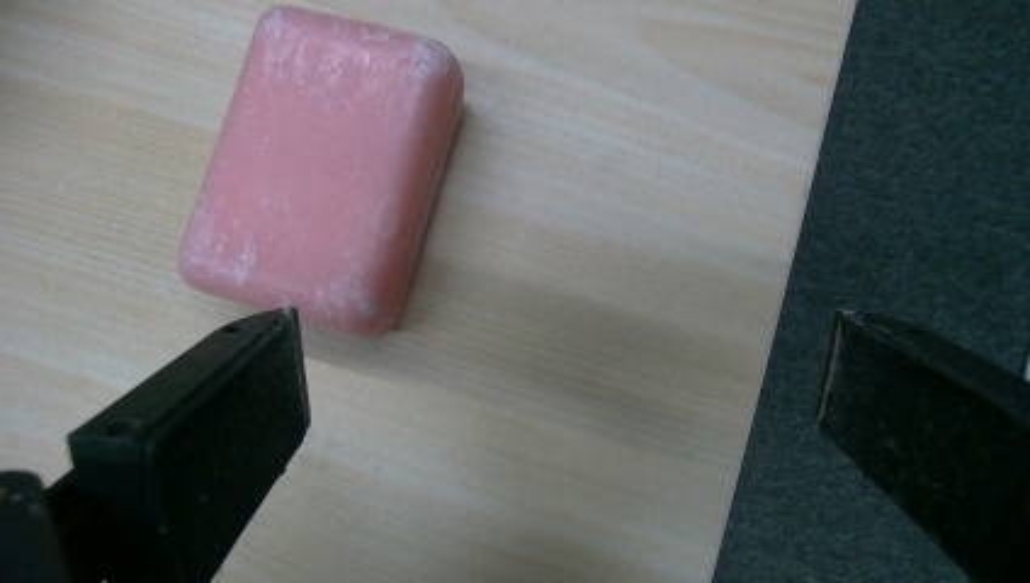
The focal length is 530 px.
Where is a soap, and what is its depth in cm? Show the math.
Location: (304, 229)
Endpoints: (220, 137), (434, 200)
Size in the image = sqrt((434 - 220)**2 + (200 - 137)**2) = 223 px
Real size ~ 5.5 cm
Distance = focal length * real size / size in the image = 530 * 5.5 / 223 = 13.1 cm
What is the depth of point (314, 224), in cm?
12.6
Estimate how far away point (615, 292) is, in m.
0.15
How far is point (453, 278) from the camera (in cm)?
15.4
